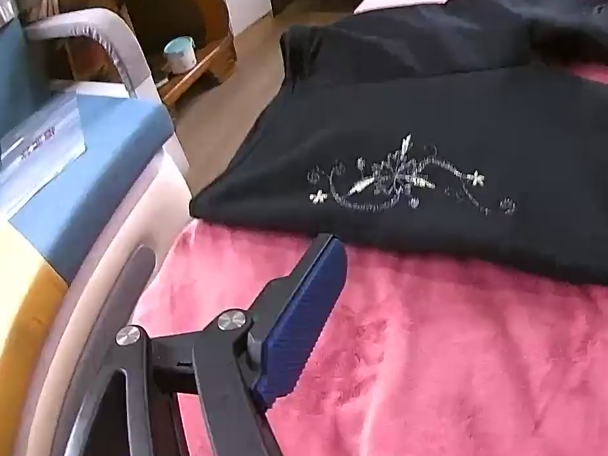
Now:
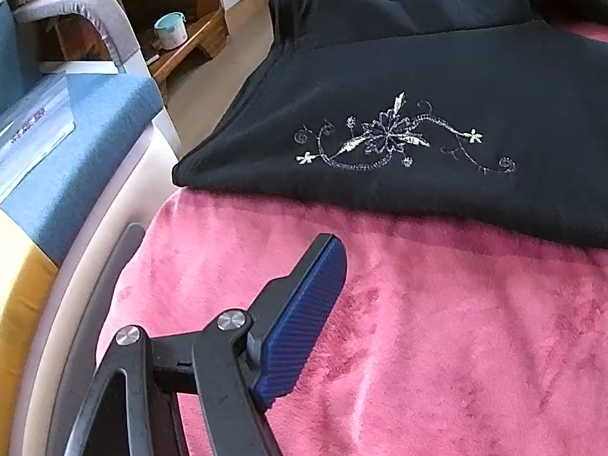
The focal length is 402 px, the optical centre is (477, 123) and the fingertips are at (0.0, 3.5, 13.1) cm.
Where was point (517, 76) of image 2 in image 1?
[517, 119]
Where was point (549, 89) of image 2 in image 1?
[547, 131]
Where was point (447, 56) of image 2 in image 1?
[451, 98]
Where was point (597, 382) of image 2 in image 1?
[588, 406]
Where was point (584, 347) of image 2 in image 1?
[577, 374]
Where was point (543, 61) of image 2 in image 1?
[543, 103]
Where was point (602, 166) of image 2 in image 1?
[596, 206]
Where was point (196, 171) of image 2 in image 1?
[213, 205]
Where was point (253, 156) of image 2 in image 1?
[267, 193]
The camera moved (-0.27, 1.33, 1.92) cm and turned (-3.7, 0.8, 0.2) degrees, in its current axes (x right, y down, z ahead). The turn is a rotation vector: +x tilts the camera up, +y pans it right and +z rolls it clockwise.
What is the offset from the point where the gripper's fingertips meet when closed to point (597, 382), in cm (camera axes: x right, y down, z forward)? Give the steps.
In image 1: (588, 406)
Lens distortion: too large to triangulate
Depth: about 17.9 cm
Right of the camera: about 6.5 cm
Down from the camera: about 14.1 cm
Offset = (right, down, depth) - fingertips = (6.5, 14.1, 17.9) - (0.0, 3.5, 13.1) = (6.5, 10.6, 4.8) cm
Between the fingers? no
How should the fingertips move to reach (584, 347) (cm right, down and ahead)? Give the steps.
In image 1: (577, 374)
Lens distortion: too large to triangulate
Depth: about 19.6 cm
Right of the camera: about 6.0 cm
Down from the camera: about 12.6 cm
Offset = (right, down, depth) - fingertips = (6.0, 12.6, 19.6) - (0.0, 3.5, 13.1) = (6.0, 9.1, 6.5) cm
Between the fingers? no
